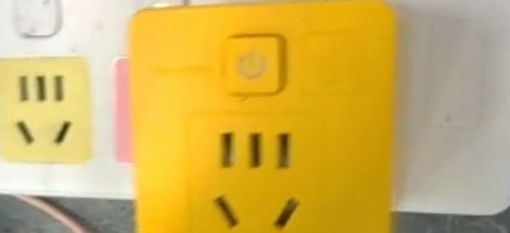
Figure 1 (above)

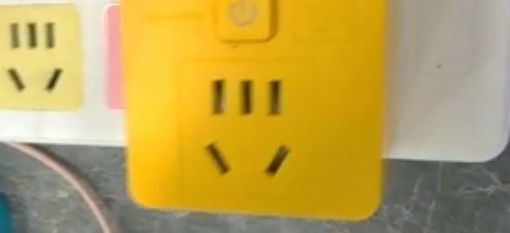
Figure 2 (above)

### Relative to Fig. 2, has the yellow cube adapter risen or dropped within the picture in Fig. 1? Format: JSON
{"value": "dropped"}

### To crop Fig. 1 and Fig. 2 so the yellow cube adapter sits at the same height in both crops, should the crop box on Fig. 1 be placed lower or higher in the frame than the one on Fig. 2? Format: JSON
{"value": "lower"}

